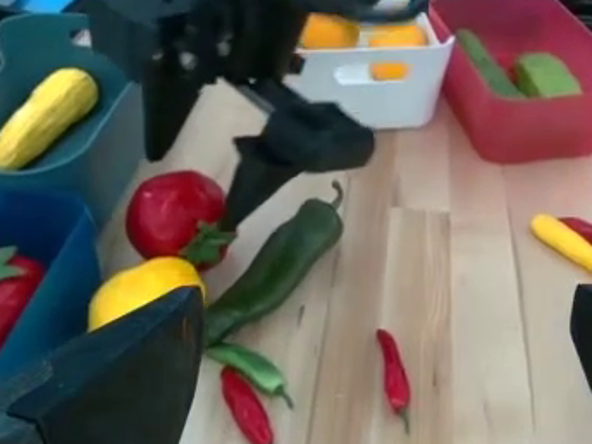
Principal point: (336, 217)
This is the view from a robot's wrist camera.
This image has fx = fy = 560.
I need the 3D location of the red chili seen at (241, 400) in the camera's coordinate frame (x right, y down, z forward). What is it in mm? (-51, 97, 297)
